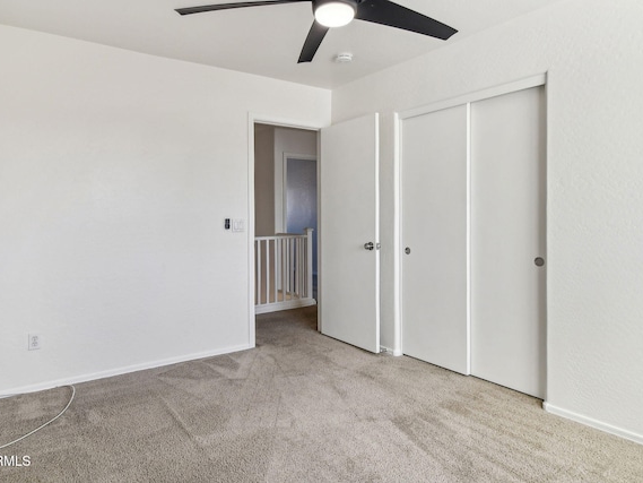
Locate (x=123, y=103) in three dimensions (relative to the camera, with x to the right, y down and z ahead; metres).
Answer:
(-1.48, -1.03, 3.05)

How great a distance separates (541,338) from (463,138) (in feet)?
4.72

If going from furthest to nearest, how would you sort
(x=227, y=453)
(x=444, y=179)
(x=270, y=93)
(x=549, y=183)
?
(x=270, y=93)
(x=444, y=179)
(x=549, y=183)
(x=227, y=453)

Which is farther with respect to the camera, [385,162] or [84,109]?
[385,162]

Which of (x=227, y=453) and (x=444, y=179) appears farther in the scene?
(x=444, y=179)

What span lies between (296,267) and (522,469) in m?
3.81

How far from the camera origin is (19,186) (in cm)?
268

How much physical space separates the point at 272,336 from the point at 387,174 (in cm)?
190

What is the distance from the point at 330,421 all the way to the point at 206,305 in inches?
62.4

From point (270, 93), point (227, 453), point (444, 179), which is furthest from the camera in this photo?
point (270, 93)

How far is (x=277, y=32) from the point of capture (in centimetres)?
276

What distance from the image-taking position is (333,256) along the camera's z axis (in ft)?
13.0

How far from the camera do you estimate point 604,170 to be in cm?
225

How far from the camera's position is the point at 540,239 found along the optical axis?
8.59 feet

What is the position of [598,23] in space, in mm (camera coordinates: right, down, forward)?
(1489, -1174, 2267)

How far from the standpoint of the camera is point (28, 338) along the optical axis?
2.74 m

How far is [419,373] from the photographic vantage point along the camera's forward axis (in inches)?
121

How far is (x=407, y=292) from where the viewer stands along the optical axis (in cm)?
345

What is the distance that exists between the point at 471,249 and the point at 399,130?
1159mm

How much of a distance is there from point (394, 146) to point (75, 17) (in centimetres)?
240

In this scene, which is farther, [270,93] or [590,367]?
[270,93]

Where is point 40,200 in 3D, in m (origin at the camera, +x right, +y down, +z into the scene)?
(-1.91, -0.28, 2.75)

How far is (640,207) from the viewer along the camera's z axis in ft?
7.00
